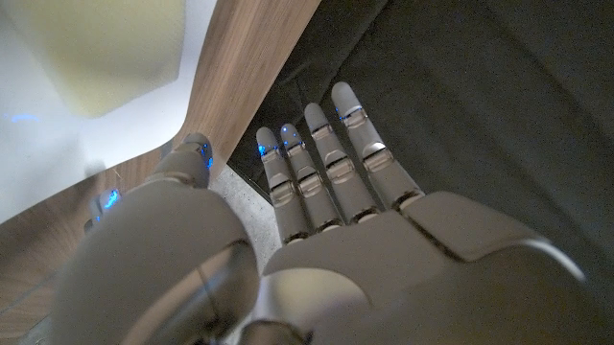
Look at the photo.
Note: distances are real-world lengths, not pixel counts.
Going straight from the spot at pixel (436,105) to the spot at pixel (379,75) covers 103 millimetres.
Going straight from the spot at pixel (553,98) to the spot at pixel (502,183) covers 138 millimetres.
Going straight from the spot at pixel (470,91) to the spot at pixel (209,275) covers 406 millimetres.
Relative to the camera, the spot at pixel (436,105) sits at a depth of 348 millimetres.
